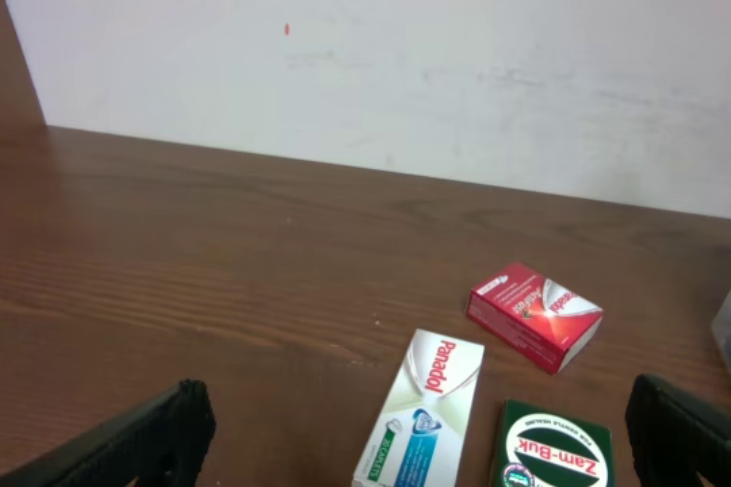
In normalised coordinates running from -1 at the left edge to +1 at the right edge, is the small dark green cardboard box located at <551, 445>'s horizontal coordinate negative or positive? positive
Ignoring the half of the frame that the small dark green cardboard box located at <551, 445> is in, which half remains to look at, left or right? left
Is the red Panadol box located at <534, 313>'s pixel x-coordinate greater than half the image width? yes
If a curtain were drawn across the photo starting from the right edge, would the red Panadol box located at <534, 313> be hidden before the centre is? yes
